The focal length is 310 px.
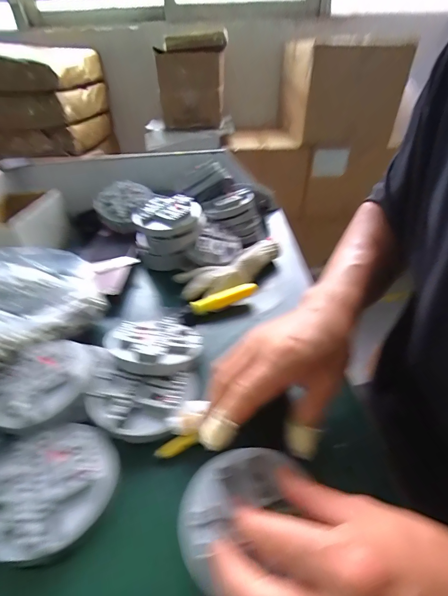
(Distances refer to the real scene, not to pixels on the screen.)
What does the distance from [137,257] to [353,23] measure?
1.367 metres

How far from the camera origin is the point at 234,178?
654 millimetres

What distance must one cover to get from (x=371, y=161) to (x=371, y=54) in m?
0.421

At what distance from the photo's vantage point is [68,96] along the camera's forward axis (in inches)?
46.20

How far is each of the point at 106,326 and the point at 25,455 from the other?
0.605 feet

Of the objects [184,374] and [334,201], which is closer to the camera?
[184,374]

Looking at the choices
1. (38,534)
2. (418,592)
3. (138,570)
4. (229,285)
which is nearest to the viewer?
(418,592)

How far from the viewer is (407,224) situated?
0.998ft

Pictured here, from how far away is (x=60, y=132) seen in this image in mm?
1159

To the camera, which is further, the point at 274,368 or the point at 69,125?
the point at 69,125

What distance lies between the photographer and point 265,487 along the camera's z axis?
0.784ft

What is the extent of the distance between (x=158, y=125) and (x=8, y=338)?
1.415m

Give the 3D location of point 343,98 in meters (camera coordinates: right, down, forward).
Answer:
(0.514, -0.860, 1.324)

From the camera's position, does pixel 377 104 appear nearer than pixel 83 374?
No

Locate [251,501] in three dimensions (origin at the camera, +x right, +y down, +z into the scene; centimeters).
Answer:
(2.1, 15.4, 23.3)

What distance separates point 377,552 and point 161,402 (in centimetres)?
20.4

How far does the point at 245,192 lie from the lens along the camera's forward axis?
0.608 m

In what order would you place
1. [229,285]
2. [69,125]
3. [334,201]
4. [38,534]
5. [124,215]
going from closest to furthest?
[38,534], [229,285], [124,215], [69,125], [334,201]

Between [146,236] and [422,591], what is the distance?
0.473 m

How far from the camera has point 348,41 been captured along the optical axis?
122.3cm

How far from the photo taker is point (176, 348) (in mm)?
343

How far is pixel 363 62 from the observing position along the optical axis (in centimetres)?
126.8

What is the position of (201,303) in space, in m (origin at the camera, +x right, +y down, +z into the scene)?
(-0.032, 0.008, 0.435)
